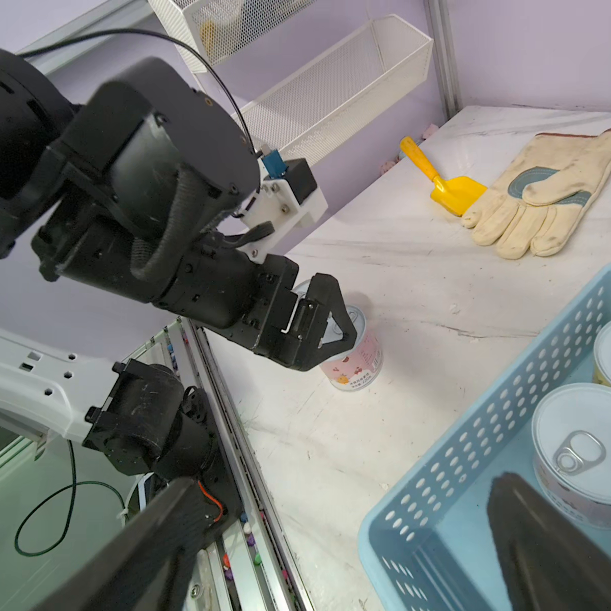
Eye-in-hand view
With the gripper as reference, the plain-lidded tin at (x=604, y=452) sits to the right.
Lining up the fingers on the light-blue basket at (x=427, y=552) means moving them sixty-seven millimetres to the right and two hundred five millimetres down.
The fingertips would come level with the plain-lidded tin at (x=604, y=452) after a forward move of ninety-six millimetres.
